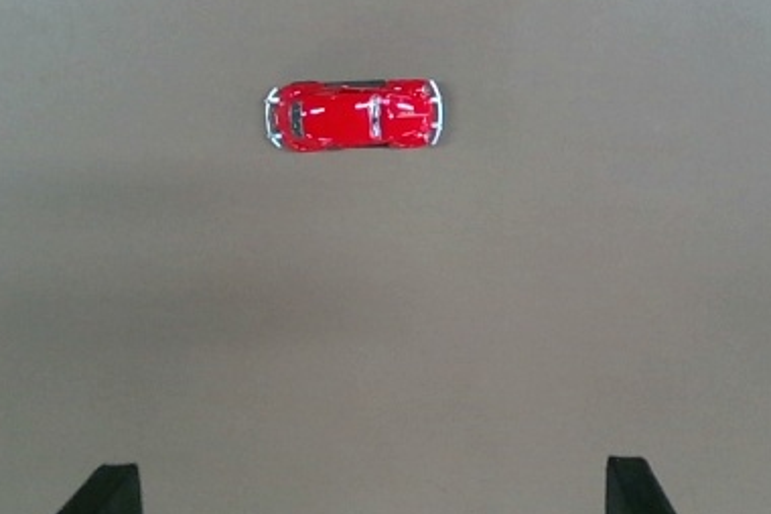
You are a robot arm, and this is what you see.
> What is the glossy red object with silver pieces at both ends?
A toy car
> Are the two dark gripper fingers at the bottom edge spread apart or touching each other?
Spread apart
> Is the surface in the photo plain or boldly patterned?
Plain, without bold patterns
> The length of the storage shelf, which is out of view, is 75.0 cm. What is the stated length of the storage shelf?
The stated length of the storage shelf is 75.0 cm.
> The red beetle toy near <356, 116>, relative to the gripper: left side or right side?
left
